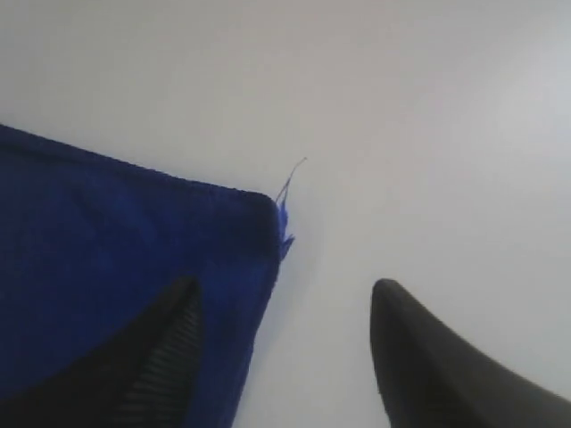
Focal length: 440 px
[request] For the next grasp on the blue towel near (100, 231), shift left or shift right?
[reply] Left
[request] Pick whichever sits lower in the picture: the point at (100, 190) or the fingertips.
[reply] The fingertips
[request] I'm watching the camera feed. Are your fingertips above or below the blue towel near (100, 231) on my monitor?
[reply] Below
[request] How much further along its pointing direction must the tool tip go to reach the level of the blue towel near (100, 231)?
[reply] 9.9 centimetres
